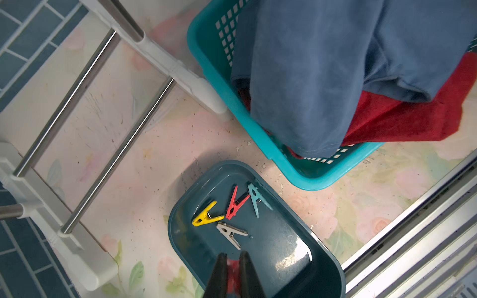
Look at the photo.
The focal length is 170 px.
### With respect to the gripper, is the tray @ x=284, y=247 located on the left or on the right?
Right!

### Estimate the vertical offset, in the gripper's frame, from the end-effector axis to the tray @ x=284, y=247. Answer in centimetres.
It's 16.3 centimeters down.

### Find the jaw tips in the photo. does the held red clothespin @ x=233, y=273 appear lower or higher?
The held red clothespin @ x=233, y=273 is lower in the photo.

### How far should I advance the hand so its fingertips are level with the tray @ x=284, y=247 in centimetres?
12.6 centimeters in the pointing direction.

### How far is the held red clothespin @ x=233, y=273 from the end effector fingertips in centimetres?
Estimated at 1.3 centimeters.

